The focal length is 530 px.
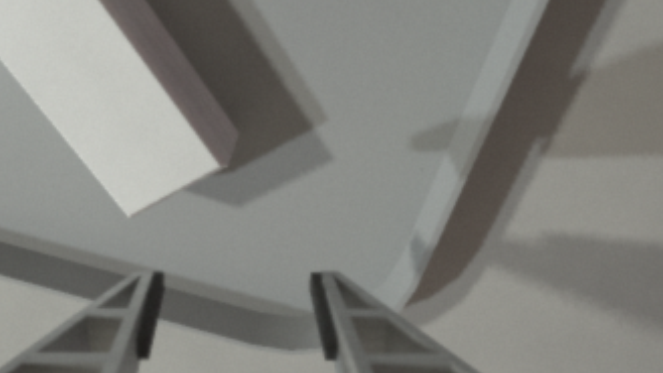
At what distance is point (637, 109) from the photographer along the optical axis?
0.527 ft

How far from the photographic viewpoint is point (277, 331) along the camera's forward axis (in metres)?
0.187

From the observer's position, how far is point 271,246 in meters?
0.179

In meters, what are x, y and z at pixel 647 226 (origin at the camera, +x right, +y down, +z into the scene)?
(0.091, 0.010, 0.179)

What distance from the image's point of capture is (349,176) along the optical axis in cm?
16.6

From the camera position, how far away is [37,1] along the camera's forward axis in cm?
11.3

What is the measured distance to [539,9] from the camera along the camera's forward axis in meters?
0.128

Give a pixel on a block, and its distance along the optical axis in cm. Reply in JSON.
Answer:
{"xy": [101, 65], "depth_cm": 12.2}

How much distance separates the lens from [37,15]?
0.115 meters

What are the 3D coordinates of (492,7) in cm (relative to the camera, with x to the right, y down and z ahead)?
(4.0, -4.7, 14.2)

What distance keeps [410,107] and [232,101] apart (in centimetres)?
5.1

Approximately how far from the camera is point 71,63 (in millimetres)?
122
